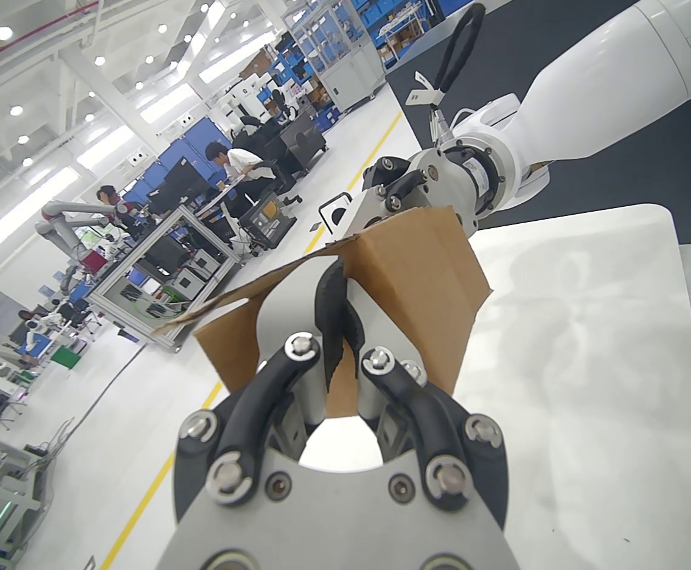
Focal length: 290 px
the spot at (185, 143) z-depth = 602 centimeters
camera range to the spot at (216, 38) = 664 centimeters
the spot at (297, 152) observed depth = 395 centimeters
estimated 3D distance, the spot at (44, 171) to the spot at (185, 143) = 331 centimeters
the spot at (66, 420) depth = 339 centimeters
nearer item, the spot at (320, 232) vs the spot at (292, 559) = the spot at (292, 559)
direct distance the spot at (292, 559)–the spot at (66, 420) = 515 centimeters
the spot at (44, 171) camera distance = 584 centimeters
